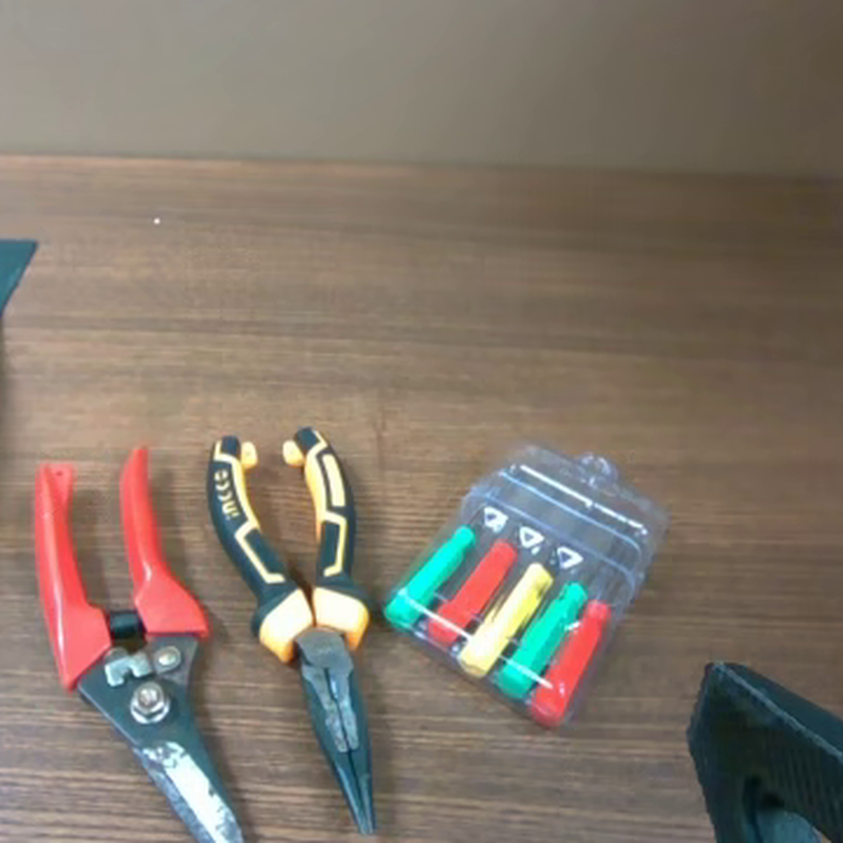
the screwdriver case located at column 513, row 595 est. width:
7.3 cm
